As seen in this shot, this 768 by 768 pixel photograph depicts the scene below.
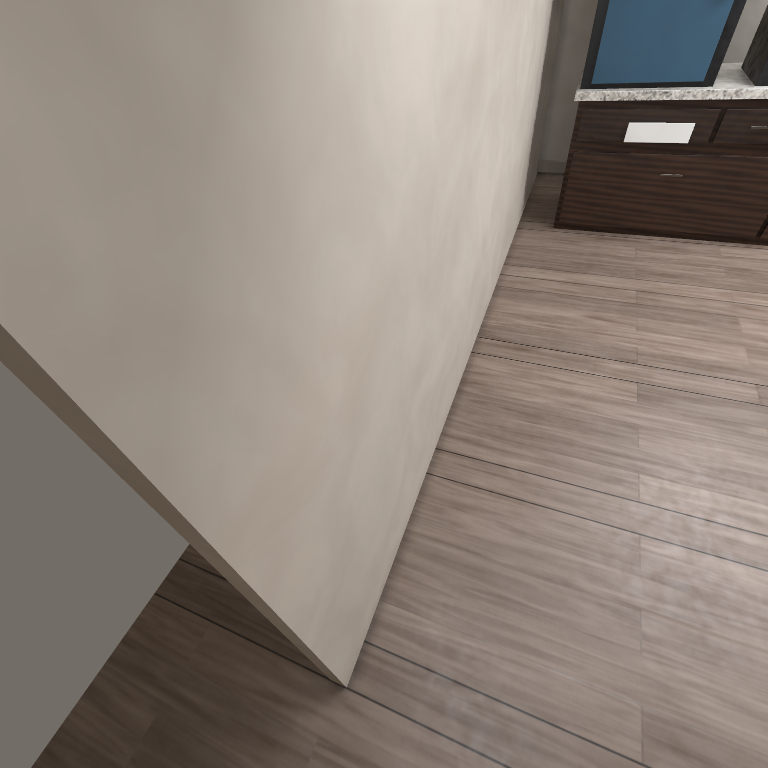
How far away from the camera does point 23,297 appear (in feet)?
0.95

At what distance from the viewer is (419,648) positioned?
1396 mm

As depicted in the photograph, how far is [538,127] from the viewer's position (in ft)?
10.76

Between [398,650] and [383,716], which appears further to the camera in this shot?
[398,650]

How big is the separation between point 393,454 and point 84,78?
110.5 cm

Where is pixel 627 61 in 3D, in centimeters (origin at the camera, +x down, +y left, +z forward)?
(-191.8, -144.8, 246.7)

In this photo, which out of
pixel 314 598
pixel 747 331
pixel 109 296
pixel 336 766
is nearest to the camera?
pixel 109 296

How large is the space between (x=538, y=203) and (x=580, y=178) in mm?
669

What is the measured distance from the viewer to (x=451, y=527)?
1.68 meters

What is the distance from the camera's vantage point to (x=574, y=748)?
3.905 ft

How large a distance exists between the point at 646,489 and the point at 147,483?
187.0cm

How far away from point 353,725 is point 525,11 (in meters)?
2.79

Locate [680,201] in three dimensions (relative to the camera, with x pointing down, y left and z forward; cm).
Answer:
(-124.1, -201.7, 282.2)

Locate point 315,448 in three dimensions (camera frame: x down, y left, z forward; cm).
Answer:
(11.9, 12.7, 76.8)

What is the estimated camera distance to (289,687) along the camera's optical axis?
4.446ft

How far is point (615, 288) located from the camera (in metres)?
2.67

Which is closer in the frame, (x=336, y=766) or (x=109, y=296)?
(x=109, y=296)

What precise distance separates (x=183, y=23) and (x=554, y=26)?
11.768ft

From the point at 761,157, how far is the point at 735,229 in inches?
17.88

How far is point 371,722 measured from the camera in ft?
4.18

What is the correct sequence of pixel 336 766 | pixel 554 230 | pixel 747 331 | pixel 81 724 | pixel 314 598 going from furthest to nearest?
pixel 554 230 → pixel 747 331 → pixel 81 724 → pixel 336 766 → pixel 314 598

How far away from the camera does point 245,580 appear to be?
25.09 inches
